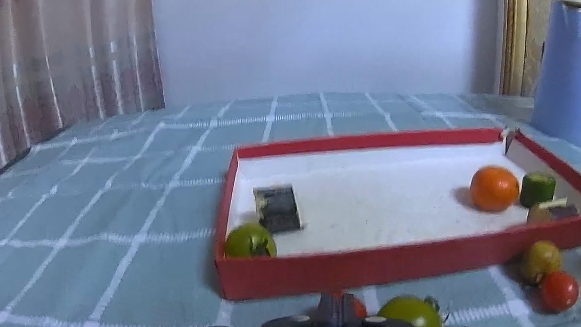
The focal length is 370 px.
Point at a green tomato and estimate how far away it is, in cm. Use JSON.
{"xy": [250, 241], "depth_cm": 22.3}
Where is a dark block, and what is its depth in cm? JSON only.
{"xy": [277, 206], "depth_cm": 26.8}
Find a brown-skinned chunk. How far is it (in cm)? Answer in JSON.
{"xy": [553, 211], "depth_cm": 24.9}
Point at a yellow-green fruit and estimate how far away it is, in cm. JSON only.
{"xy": [540, 261], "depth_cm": 21.8}
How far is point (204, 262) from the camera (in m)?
0.25
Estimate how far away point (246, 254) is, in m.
0.22
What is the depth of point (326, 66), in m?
1.16
